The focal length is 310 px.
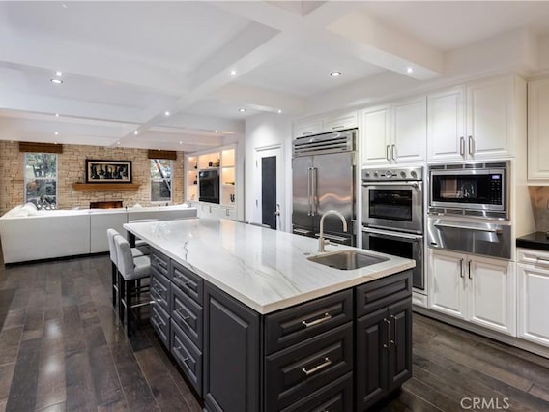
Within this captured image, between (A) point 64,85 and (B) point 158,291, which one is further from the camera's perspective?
(A) point 64,85

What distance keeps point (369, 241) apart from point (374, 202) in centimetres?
47

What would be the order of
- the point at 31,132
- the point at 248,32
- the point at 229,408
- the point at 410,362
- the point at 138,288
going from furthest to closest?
1. the point at 31,132
2. the point at 138,288
3. the point at 248,32
4. the point at 410,362
5. the point at 229,408

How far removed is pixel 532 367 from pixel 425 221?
140 cm

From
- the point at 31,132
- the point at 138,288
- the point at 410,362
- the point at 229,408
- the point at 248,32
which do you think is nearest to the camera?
the point at 229,408

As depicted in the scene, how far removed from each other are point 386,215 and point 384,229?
0.56ft

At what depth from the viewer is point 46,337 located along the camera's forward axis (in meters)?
2.73

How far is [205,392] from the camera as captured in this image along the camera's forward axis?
1.78 meters

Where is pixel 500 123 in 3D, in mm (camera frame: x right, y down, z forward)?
(1928, -708, 2731)

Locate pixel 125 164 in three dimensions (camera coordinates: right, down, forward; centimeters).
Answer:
(-475, -130, 958)

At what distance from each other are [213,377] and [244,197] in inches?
211

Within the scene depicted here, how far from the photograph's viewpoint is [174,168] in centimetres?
1066

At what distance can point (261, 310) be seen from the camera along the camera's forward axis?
1.31 meters

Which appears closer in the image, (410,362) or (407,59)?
(410,362)

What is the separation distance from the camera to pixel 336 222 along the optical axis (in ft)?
13.6

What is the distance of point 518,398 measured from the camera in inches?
82.6

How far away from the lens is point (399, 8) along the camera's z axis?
7.41 ft

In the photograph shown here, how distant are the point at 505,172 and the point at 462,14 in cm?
131

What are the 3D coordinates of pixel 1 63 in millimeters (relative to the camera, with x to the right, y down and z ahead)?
(-2357, -1229, 2554)

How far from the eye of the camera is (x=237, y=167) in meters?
6.96

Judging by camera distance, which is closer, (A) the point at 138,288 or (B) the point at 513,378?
(B) the point at 513,378

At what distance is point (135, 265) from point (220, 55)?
7.05 feet

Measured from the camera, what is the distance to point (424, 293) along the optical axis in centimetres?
330
